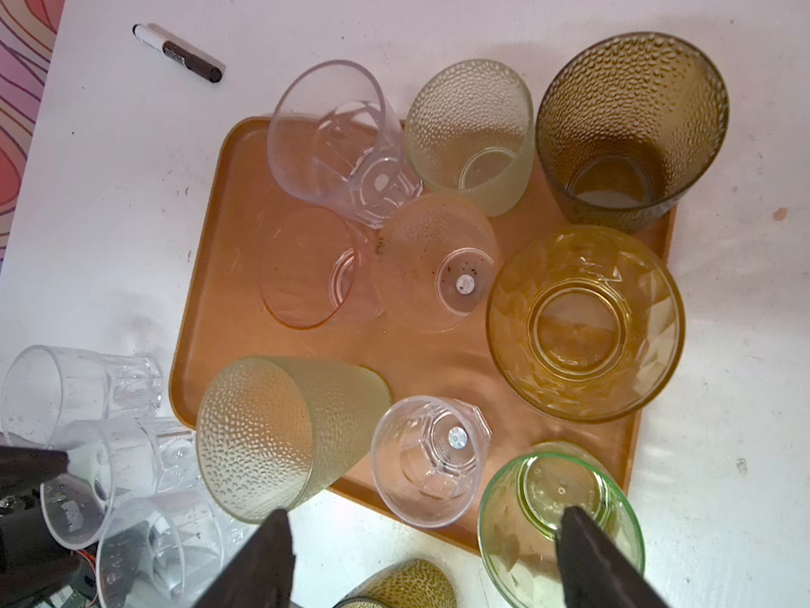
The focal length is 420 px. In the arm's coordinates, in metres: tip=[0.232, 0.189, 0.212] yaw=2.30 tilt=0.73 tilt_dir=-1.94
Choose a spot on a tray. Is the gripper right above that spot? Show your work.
Tray: at (208, 336)
Where the gripper would land: (525, 424)
Error right in the image: about -0.283 m
Error up in the image: about 0.063 m
Image right, in the arm's axes = (cos(yaw), sin(yaw)) = (cos(2.30), sin(2.30)) = (-0.666, 0.746)
Image up, in the arm's axes = (-sin(yaw), cos(yaw)) = (-0.746, -0.666)
Move = error right * image right + error up * image up = -0.283 * (-0.666, 0.746) + 0.063 * (-0.746, -0.666) = (0.141, -0.253) m
Target = tip + move = (0.232, 0.189) + (0.141, -0.253) = (0.373, -0.064) m
Length of the move = sqrt(0.141^2 + (-0.253)^2) = 0.290 m
Lined up (within 0.02 m)? 0.290 >= 0.02, so no
